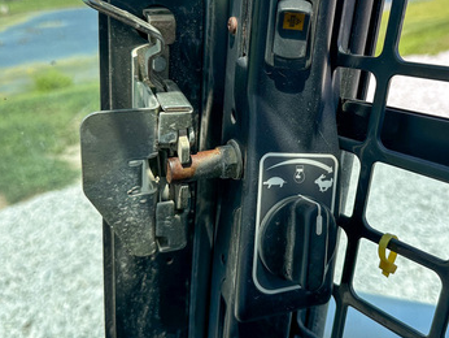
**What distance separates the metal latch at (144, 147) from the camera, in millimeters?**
It's 285 mm away.

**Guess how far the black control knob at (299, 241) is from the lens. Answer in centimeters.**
About 27.9 cm from the camera.

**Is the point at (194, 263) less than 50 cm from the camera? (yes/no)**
yes

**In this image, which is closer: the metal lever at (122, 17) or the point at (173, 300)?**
The nearer one is the metal lever at (122, 17).

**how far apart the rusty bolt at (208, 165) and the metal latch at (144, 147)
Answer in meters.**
I get 0.036 m.

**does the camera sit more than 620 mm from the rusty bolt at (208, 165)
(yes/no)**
no

